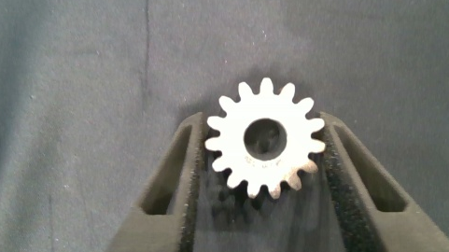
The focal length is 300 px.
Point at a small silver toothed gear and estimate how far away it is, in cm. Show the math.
Location: (266, 116)
Endpoints: (263, 183), (267, 77)
Apparent size = √((267 - 263)² + (183 - 77)²) = 106 px
Physical size ≈ 3.6 cm
Depth = focal length × physical size / apparent size = 300 × 3.6 / 106 = 10.2 cm
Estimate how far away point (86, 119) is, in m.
0.133
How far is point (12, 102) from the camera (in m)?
0.134
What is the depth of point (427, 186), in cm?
12.8
